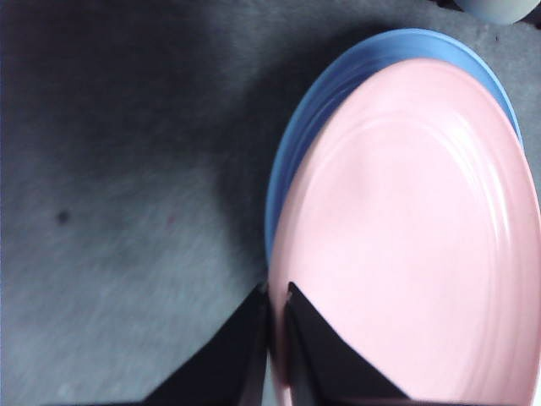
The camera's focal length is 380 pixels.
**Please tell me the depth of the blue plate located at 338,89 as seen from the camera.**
18.6 cm

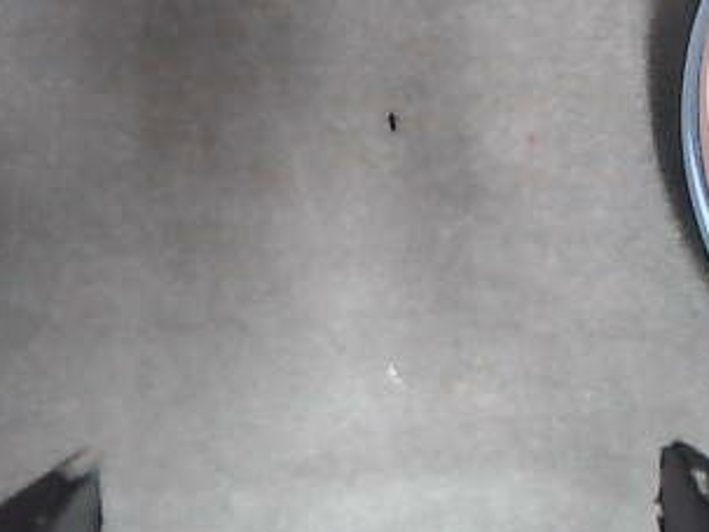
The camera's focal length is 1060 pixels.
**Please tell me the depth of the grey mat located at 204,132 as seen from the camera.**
29.3 cm

